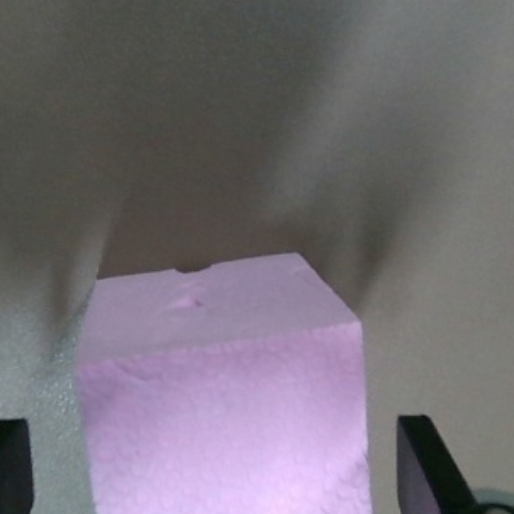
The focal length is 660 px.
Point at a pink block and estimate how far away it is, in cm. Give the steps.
Pixel: (223, 372)
Edge pixels: (88, 448), (365, 409)
Size in pixels = √((365 - 88)² + (448 - 409)²) = 280 px
True size ≈ 5.8 cm
Depth = focal length × true size / size in pixels = 660 × 5.8 / 280 = 13.7 cm
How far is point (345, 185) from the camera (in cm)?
19.6
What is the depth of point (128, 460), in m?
0.13
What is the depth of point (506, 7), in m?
0.20
